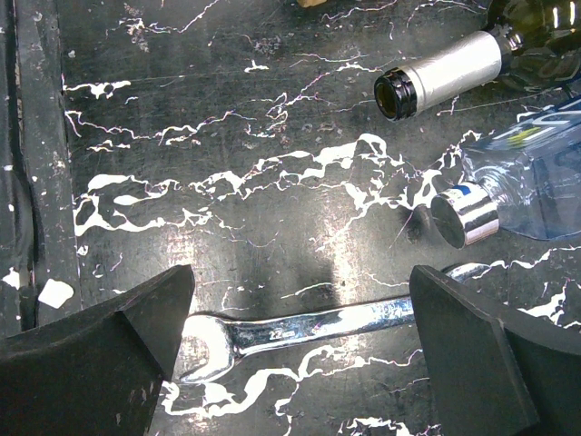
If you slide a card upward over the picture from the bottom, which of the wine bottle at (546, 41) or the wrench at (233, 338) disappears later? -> The wine bottle.
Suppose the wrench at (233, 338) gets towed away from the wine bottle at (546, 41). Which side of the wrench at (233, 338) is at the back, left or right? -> Right.
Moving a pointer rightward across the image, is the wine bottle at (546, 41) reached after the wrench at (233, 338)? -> Yes.
